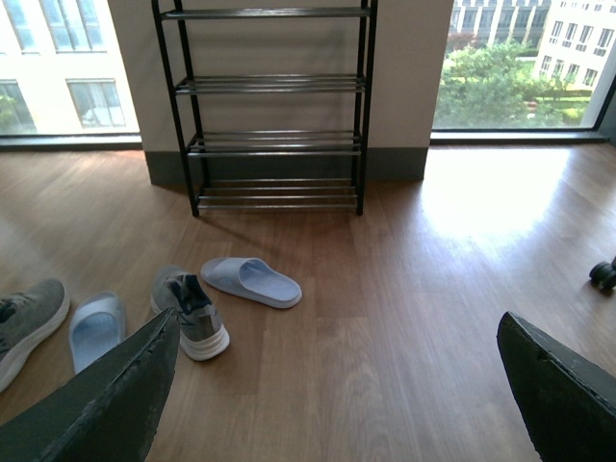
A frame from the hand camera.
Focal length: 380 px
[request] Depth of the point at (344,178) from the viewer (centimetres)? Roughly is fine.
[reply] 138 centimetres
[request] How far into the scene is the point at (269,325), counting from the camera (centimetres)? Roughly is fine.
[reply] 78 centimetres
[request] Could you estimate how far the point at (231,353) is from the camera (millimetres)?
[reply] 719 millimetres
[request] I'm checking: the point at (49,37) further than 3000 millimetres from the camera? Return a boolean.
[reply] False
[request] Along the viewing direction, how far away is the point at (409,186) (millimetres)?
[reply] 1320 millimetres
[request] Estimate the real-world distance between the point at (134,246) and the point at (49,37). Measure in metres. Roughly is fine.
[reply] 1.10 metres
